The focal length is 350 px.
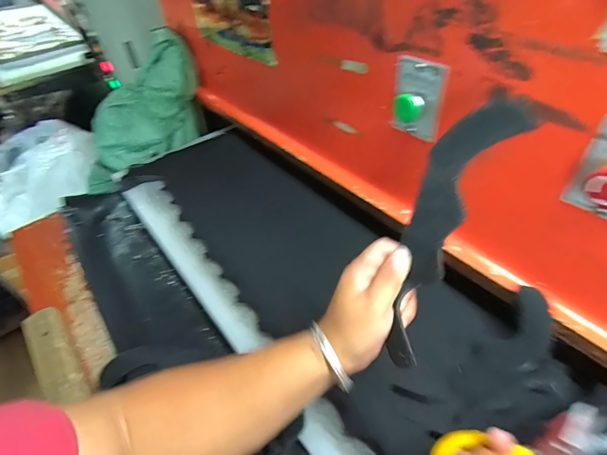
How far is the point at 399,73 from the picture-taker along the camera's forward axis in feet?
1.376

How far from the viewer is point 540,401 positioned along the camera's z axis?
15.65 inches

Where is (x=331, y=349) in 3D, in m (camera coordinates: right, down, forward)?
(0.025, 0.111, 0.319)

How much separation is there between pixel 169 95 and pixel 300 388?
0.731 meters

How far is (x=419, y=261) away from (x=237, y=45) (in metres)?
0.557

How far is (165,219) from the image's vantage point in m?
0.677

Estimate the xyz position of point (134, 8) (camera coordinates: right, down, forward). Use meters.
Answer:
(-0.556, -0.719, 1.152)

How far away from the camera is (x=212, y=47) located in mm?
729

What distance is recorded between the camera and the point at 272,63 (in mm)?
615

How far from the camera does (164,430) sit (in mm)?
277

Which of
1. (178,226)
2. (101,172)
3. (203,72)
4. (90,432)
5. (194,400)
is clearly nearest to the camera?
(90,432)

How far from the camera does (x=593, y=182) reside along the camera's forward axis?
0.294 metres

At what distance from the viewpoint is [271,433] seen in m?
0.306

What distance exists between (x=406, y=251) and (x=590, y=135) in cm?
18.9

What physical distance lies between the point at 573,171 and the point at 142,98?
81.0 cm

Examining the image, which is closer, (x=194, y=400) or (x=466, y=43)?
(x=194, y=400)

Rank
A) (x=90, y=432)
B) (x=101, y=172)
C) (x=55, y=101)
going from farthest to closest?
1. (x=55, y=101)
2. (x=101, y=172)
3. (x=90, y=432)

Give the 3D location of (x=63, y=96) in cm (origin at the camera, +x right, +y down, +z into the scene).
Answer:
(-158.9, -87.0, 232.2)

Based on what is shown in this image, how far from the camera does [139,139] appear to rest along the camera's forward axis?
2.793ft

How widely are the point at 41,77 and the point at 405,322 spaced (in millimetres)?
1681

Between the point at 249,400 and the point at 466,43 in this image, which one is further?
the point at 466,43

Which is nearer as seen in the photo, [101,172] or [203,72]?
[203,72]

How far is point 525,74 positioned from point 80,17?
4.694 ft
